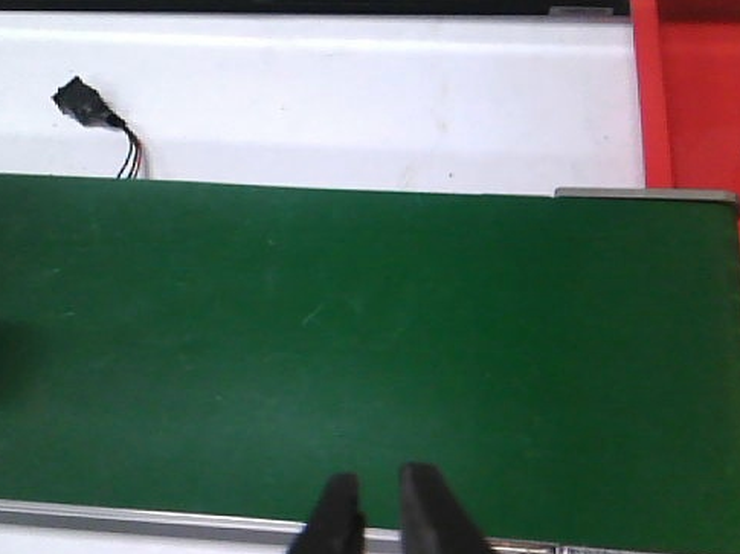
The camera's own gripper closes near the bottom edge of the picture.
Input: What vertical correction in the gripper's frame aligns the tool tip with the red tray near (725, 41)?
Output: 2.8 in up.
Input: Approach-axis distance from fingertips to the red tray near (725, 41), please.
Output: 14.3 in.
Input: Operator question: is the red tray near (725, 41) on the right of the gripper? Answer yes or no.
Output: Yes.
